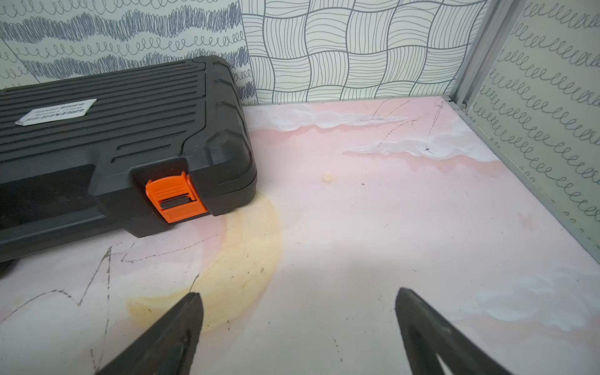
The forward distance from the fingertips along the gripper's pointing direction to the white label is nineteen centimetres.
In the plane at right angles to the fingers, the tool must move to align with the white label by twenty-seven centimetres to the left and five centimetres up.
